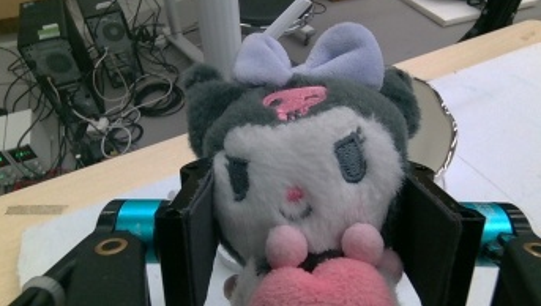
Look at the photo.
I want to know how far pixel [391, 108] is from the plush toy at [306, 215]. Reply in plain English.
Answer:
About 3.7 centimeters apart.
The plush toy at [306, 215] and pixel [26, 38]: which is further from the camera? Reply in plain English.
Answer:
Pixel [26, 38] lies farther out.
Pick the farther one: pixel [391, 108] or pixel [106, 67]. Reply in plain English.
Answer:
Probably pixel [106, 67].
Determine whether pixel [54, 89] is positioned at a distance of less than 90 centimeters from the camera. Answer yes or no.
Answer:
No.
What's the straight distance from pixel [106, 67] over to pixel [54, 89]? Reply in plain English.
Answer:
Looks like 24.9 centimeters.
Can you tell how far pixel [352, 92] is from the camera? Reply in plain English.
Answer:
Maybe 9.2 centimeters.
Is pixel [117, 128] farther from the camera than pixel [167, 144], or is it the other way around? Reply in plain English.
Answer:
Pixel [117, 128] sits farther back.
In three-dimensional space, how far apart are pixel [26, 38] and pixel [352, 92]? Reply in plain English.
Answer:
146.2 centimeters or so.
